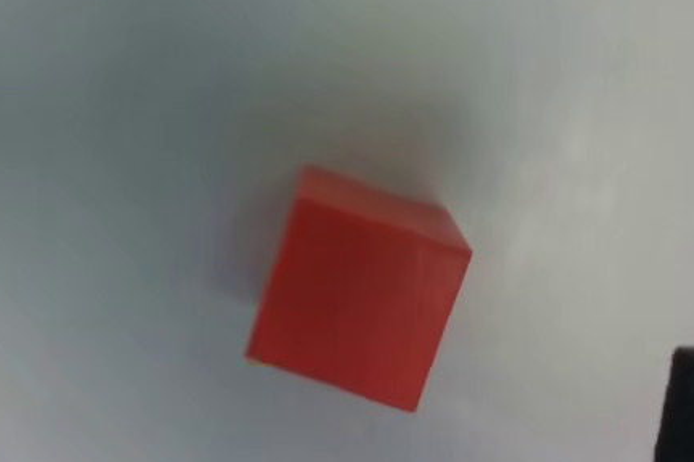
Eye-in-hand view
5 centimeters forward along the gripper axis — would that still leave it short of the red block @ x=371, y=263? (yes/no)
yes
